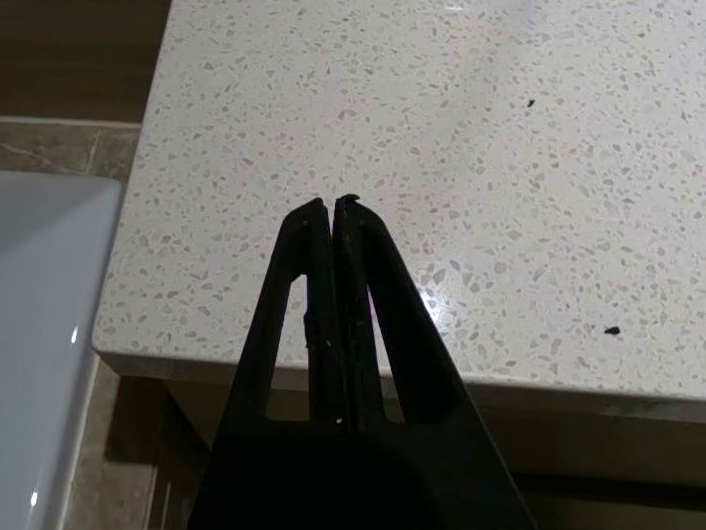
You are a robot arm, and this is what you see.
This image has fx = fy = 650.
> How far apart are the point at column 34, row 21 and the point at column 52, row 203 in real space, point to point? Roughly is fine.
151 mm
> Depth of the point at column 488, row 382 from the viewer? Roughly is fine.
265 mm
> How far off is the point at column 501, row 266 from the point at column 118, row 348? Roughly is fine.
166 mm
